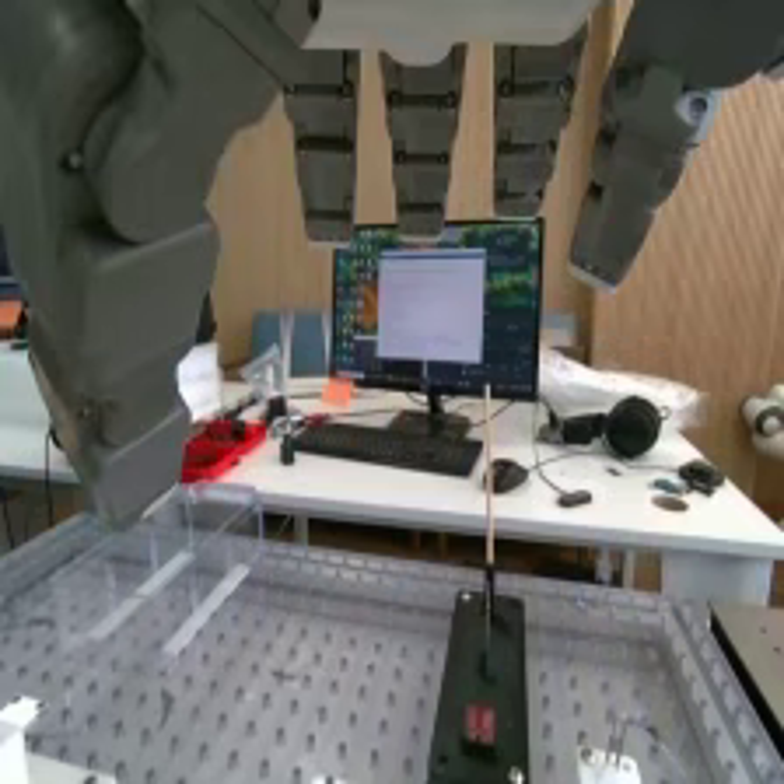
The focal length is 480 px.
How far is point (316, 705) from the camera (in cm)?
38.3
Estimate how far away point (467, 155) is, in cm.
276.6
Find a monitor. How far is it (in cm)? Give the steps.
Position in the image: (460, 313)
Edges: (334, 311), (540, 311)
Apparent size = 540 - 334 = 206 px
True size ≈ 52.9 cm
Distance from the camera = focal length · true size / apparent size = 480 · 52.9 / 206 = 123.3 cm
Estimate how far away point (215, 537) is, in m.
0.472
